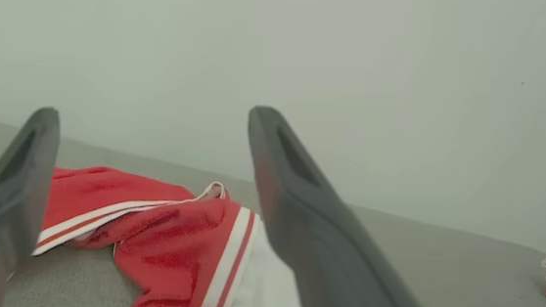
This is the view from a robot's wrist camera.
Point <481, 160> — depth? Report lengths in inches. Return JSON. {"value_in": 34.5}
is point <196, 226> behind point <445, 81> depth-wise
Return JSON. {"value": false}
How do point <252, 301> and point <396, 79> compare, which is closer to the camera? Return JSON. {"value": "point <252, 301>"}
